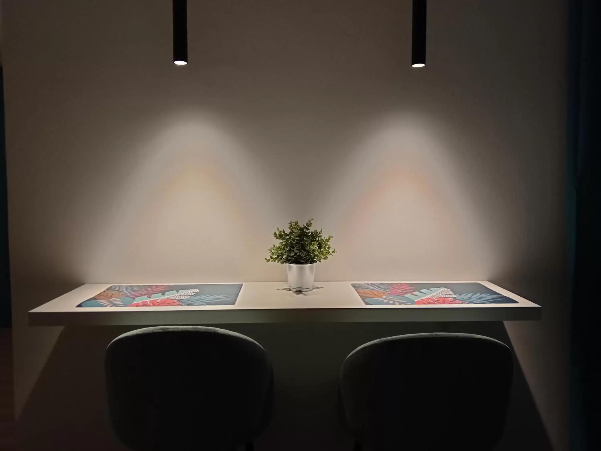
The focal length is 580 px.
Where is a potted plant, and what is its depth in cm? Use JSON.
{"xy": [300, 252], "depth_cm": 178.1}
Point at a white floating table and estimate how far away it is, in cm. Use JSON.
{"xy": [277, 309], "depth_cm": 159.6}
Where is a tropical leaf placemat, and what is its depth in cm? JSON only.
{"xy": [428, 294], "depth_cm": 175.7}
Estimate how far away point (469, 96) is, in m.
1.954
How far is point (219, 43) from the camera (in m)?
1.915
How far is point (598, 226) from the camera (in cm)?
183.5
